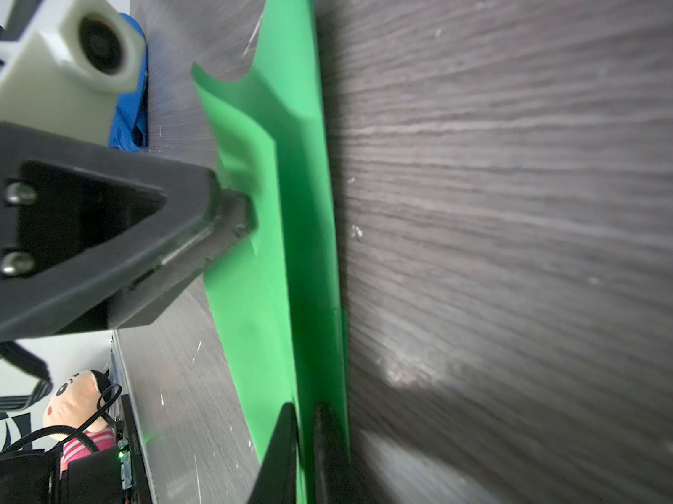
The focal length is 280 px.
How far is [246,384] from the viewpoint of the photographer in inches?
4.98

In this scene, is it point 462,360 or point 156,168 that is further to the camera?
point 156,168

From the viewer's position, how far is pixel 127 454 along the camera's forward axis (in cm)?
31.9

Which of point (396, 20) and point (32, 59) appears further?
point (32, 59)

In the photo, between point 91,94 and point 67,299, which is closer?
point 67,299

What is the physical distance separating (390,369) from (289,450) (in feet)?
0.107

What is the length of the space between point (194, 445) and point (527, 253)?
0.227m

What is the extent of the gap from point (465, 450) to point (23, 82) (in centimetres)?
18.8

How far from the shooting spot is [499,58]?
5.9 centimetres

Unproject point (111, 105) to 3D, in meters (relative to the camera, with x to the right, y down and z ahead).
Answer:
(-0.112, -0.068, 0.132)

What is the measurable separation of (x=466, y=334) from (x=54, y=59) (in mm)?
177

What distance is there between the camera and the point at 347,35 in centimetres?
8.5

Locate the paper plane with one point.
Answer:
[306,261]

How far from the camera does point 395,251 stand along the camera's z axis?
76 millimetres

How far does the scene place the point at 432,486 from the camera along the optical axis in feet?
0.227

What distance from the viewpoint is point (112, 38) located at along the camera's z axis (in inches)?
4.83

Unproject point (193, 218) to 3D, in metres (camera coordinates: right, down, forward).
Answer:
(-0.043, -0.009, 0.081)

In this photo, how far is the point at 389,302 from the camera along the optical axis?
7.8 cm
